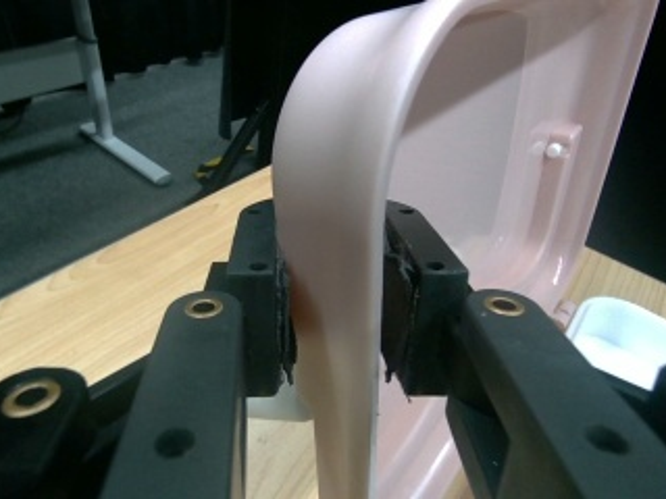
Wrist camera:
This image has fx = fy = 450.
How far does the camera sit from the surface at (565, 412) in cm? About 5.8cm.
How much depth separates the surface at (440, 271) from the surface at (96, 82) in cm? About 146.9cm.
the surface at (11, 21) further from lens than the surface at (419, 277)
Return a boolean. True
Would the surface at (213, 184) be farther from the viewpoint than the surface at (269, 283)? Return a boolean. True
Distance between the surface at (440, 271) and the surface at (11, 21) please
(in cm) About 220.4cm.
